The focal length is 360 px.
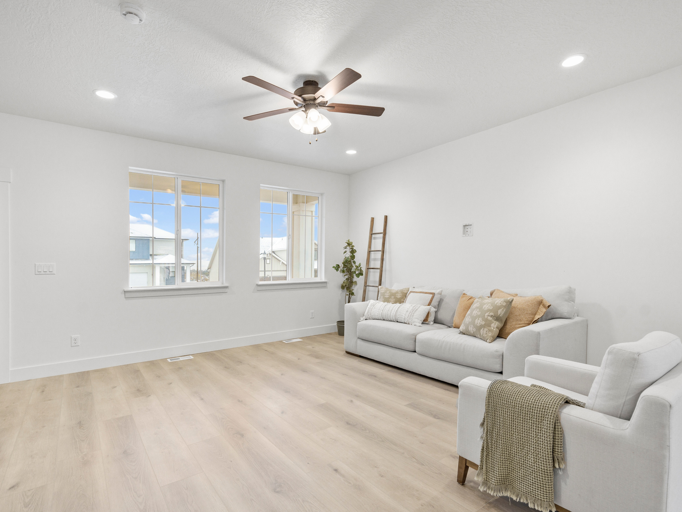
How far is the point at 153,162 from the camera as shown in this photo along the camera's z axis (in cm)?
416

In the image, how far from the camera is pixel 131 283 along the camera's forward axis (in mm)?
4133

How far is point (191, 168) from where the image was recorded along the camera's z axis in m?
4.43

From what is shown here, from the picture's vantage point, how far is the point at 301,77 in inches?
107

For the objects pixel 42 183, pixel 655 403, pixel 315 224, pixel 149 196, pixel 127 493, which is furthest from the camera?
pixel 315 224

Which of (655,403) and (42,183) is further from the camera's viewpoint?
(42,183)

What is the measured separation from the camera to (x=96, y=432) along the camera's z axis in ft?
7.84

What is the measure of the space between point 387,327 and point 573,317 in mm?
1710

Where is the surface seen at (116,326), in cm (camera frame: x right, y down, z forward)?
(-251, 79, 390)

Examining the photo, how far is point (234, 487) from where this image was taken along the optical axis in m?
1.84

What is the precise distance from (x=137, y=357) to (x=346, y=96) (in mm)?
3590

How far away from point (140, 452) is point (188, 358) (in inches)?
83.1

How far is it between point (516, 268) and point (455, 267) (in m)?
0.73

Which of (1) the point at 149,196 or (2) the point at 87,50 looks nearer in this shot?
(2) the point at 87,50

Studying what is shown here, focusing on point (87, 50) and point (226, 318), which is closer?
point (87, 50)

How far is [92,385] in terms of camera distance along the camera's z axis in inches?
129

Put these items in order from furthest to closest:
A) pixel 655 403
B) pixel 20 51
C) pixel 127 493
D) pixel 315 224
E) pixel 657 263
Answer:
pixel 315 224
pixel 657 263
pixel 20 51
pixel 127 493
pixel 655 403

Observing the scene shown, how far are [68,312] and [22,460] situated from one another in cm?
195

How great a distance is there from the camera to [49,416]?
8.59 feet

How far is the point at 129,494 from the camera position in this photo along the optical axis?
1.77m

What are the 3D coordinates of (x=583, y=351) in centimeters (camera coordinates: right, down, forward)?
(211, 83, 315)

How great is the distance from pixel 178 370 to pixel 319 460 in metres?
2.26

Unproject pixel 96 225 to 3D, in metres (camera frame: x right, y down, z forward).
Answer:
(-2.67, -0.33, 3.80)
